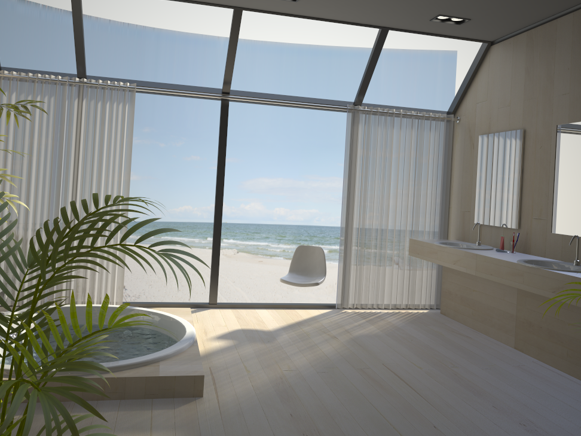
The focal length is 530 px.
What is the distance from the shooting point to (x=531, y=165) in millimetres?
4487

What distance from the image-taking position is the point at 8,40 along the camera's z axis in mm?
12665

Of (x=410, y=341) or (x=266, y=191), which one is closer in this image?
(x=410, y=341)

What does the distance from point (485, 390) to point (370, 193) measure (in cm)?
245

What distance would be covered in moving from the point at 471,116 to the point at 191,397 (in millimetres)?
3925

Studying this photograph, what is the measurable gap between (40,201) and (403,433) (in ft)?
12.0

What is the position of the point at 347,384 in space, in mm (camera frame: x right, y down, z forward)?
(360, 1046, 3424)

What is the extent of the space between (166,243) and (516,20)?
4.04 metres

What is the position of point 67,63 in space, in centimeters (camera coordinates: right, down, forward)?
(-586, -406, 1362)

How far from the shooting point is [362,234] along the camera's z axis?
547 cm

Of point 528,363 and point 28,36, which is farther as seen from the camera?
point 28,36

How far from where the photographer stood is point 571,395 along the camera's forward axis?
3.48m

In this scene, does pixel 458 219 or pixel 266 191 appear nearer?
pixel 458 219

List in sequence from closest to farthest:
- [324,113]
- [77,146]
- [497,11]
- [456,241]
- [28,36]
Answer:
[497,11], [77,146], [456,241], [28,36], [324,113]

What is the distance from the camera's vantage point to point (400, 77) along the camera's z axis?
50.5 feet

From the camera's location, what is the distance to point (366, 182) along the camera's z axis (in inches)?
214

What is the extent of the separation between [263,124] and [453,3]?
38.1ft

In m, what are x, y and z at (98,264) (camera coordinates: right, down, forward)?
(-0.50, 0.12, 1.38)

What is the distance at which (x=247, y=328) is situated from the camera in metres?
4.59

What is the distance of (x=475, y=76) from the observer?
5332 millimetres

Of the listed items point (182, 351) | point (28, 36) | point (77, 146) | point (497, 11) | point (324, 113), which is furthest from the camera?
point (324, 113)

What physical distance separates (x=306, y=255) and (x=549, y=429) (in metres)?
2.65

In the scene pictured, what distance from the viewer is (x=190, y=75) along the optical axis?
15.0 meters
